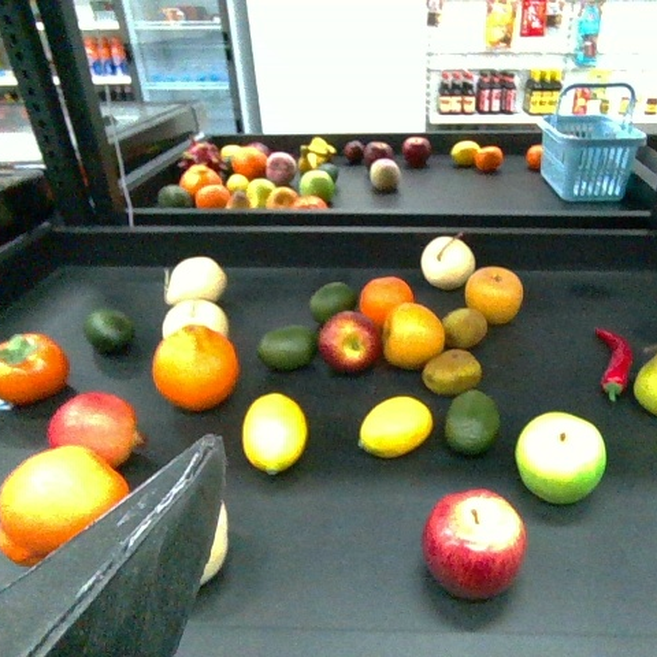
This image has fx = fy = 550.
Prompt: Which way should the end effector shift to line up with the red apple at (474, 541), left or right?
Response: right

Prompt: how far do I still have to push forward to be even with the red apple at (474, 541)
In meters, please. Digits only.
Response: 0.227

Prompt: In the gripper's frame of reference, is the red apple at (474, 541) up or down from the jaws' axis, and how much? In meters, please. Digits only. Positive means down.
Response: 0.302

